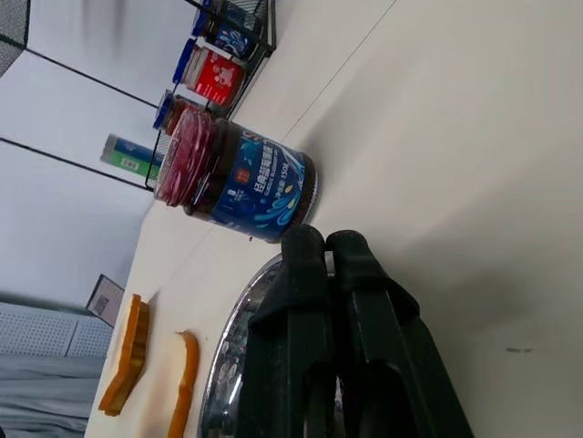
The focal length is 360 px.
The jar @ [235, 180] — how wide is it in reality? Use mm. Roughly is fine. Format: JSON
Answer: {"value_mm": 54}
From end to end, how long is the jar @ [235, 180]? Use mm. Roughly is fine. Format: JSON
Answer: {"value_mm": 87}
